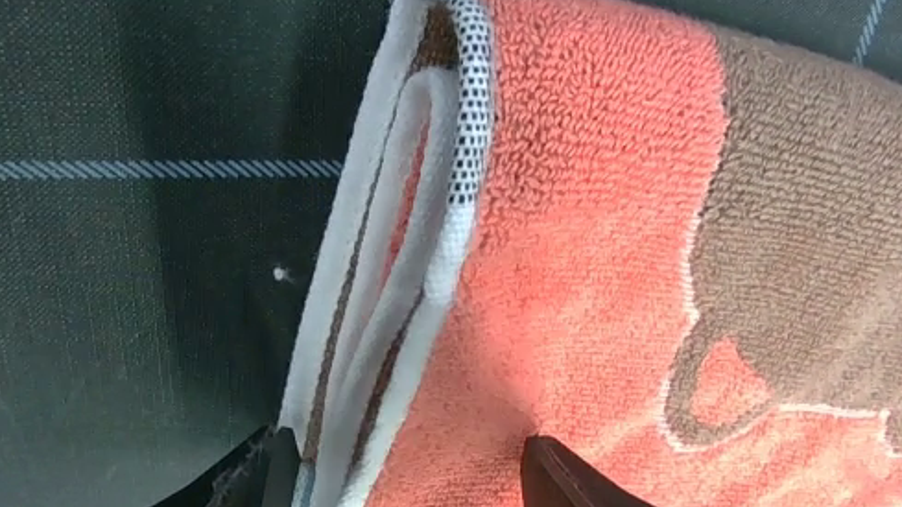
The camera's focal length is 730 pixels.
Question: From the tips of the fingers, how far forward along the approach axis is the orange spotted towel at x=698, y=253 in inches?
Answer: 0.9

Question: is the orange spotted towel at x=698, y=253 on the gripper's right side
Reply YES or NO.
Answer: YES

